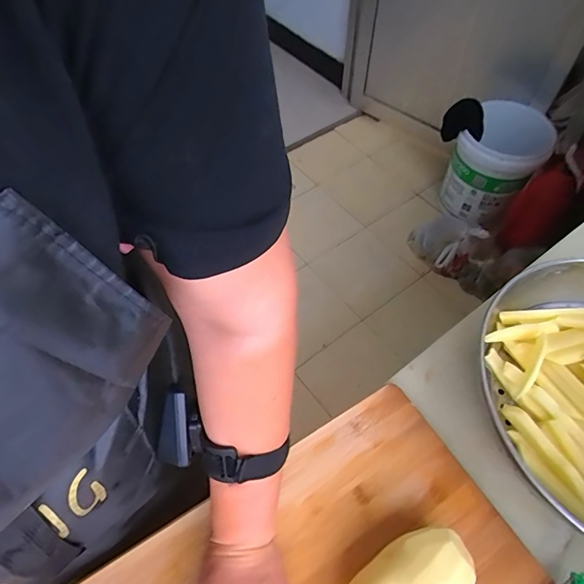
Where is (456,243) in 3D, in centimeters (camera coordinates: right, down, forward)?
(57.6, -17.0, 147.4)

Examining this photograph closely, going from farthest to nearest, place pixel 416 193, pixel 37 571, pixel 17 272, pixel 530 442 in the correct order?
1. pixel 416 193
2. pixel 530 442
3. pixel 37 571
4. pixel 17 272

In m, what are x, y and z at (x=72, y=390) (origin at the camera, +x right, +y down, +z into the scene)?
(-0.082, 0.037, 0.158)

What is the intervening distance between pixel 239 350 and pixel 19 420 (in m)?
0.148

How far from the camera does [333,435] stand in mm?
439

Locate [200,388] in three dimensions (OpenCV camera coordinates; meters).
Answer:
(-0.067, 0.071, 0.307)

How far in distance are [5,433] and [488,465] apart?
0.448 meters

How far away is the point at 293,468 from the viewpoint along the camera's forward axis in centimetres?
42.0

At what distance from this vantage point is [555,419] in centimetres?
42.3

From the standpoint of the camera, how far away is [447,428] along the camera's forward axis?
0.471 metres

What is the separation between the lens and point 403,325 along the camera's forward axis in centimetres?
139.7

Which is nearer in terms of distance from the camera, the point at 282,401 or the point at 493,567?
the point at 282,401

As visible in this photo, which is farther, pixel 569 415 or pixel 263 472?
pixel 569 415

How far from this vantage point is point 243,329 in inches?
10.59

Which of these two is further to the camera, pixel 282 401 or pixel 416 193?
pixel 416 193

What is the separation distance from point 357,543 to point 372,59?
1761 mm

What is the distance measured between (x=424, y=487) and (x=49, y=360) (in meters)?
0.380

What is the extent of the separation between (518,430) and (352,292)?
41.33 inches

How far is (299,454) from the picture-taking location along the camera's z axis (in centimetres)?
42.6

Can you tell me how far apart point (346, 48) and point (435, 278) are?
41.69 inches

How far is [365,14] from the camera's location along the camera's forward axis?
1570 millimetres

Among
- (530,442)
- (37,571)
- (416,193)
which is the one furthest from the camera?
(416,193)

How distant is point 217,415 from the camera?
0.307m
